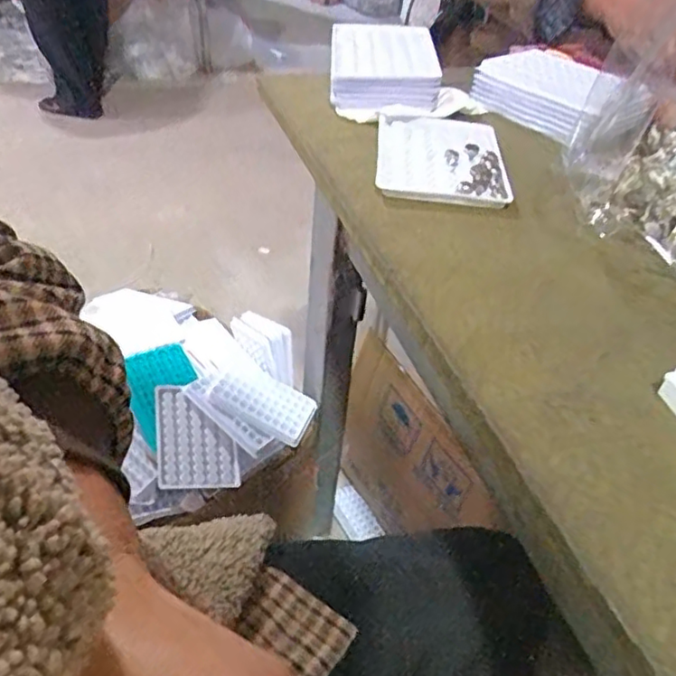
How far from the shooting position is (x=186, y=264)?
190.3 cm

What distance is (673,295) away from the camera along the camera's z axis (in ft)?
1.23

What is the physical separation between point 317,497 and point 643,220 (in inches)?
25.73

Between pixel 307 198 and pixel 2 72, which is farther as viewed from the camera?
pixel 2 72

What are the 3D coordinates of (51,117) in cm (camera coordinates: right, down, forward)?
(-103.8, -80.0, 225.4)

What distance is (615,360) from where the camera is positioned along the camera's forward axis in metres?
0.33

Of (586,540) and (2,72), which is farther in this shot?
(2,72)

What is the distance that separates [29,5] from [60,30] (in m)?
0.12

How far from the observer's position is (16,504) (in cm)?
13.0

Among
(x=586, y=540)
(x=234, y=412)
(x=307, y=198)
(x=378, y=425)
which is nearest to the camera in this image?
(x=586, y=540)

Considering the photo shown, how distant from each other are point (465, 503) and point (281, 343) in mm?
324

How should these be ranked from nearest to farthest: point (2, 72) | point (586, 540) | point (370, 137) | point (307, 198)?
point (586, 540) → point (370, 137) → point (307, 198) → point (2, 72)

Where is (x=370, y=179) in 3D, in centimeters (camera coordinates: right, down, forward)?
(2.3, -11.3, 44.4)

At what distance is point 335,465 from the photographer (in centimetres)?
90.9

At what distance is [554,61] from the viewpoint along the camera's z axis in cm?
65.0

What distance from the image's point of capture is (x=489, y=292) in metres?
0.38

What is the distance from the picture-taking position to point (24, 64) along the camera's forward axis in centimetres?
233.3

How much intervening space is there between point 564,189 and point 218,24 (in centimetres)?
258.2

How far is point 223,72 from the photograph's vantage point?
2561mm

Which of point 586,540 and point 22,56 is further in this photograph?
point 22,56

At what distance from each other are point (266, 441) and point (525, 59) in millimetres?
534

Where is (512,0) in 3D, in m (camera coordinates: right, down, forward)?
(0.195, -0.376, 0.693)

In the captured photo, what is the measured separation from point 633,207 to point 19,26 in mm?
2593
